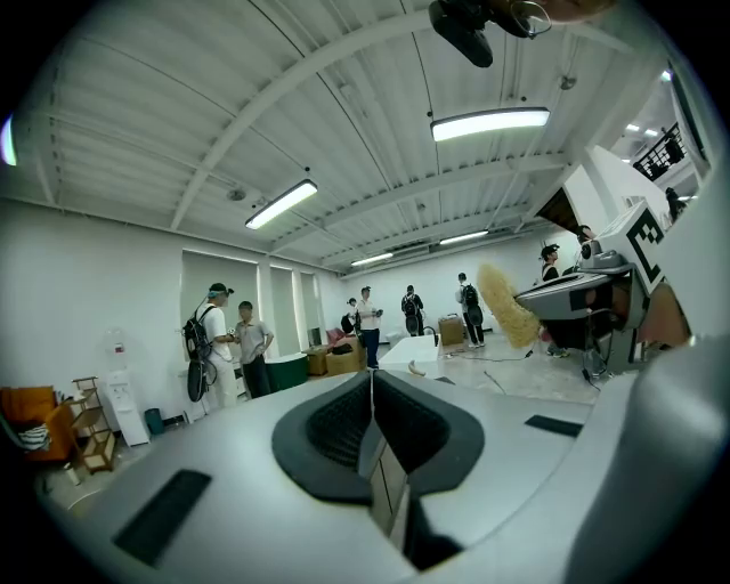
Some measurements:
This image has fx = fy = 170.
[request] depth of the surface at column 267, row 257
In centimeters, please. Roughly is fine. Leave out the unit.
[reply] 336
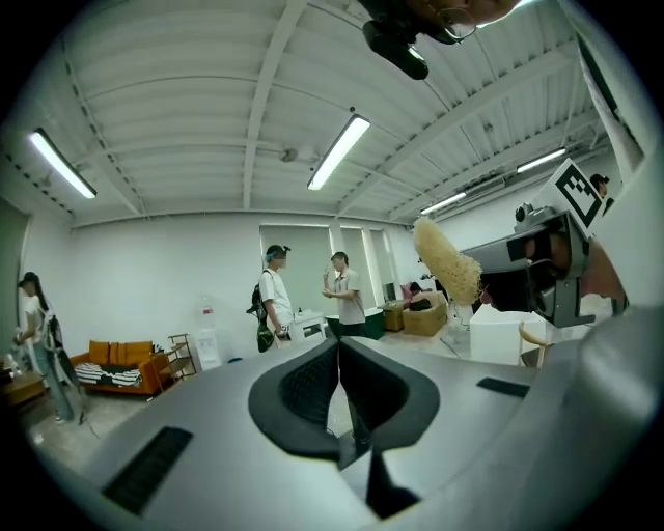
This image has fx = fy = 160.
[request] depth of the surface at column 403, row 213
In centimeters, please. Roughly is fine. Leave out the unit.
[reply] 368
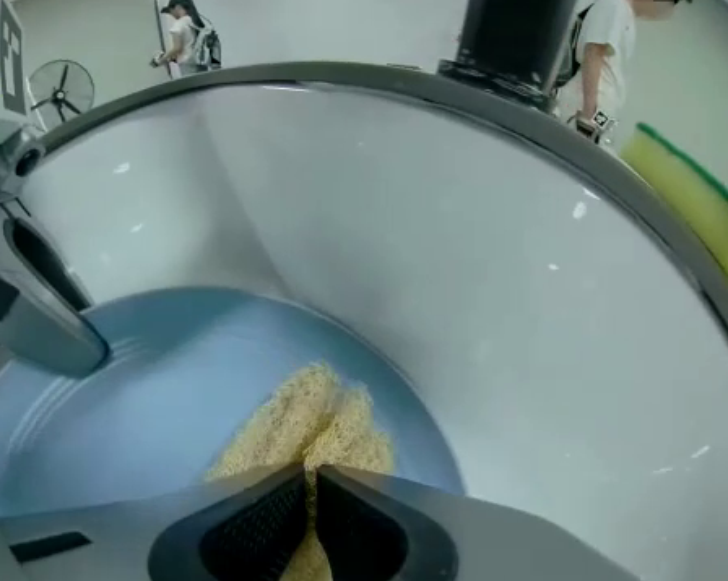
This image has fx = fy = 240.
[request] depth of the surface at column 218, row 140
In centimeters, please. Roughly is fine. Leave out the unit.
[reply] 15
